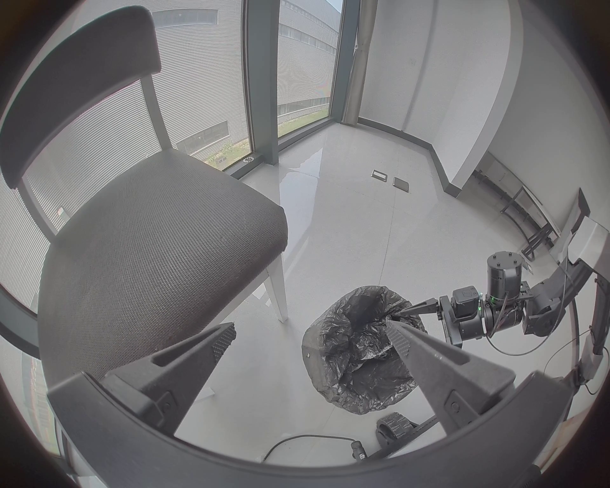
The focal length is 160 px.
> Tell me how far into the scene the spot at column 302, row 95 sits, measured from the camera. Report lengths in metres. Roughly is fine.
It's roughly 1.14 metres from the lens.
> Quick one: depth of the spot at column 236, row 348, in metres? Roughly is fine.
0.42 metres, roughly.
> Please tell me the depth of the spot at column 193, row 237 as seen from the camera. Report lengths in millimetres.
Its depth is about 117 millimetres.
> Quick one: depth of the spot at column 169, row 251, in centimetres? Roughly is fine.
About 11 centimetres.
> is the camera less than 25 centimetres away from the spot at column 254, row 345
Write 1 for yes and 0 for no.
0
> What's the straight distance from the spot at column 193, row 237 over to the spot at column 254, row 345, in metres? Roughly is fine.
My estimate is 0.45 metres.
